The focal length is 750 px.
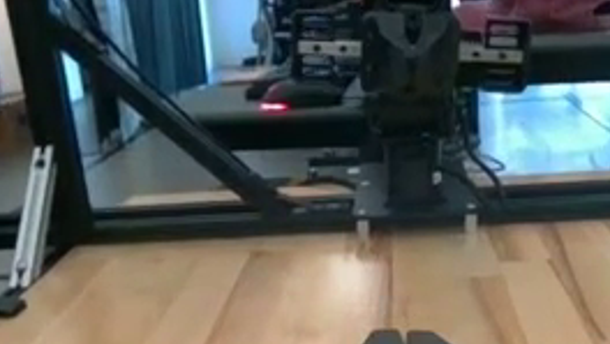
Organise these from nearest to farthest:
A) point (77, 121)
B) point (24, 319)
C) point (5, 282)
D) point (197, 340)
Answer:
point (197, 340) < point (24, 319) < point (5, 282) < point (77, 121)

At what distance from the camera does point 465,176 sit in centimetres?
77.0

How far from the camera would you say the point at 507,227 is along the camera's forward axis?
730 mm

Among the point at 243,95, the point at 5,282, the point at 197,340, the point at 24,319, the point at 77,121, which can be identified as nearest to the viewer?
the point at 197,340

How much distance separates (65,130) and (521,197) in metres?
0.465

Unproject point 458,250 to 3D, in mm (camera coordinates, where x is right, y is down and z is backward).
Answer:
(141, 73, -680)

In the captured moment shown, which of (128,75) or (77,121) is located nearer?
(128,75)

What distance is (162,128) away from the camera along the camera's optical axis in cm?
75.5

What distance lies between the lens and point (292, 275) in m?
0.661

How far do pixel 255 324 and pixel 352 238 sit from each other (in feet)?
0.638

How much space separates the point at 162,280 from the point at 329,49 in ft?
0.843

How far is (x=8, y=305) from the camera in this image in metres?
0.631

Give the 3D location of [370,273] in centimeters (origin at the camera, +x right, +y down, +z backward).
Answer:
(5.7, 8.8, -64.3)

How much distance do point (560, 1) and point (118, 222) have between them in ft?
2.236

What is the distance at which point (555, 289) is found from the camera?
57.6cm

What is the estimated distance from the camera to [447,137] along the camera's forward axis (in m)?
0.764

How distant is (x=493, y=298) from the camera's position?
0.572 m

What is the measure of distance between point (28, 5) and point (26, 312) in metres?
0.291

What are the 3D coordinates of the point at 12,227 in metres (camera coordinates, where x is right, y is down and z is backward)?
(-0.313, 0.061, -0.816)

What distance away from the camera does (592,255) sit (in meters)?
0.637

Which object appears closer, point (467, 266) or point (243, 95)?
point (467, 266)

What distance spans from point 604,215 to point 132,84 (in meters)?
0.481
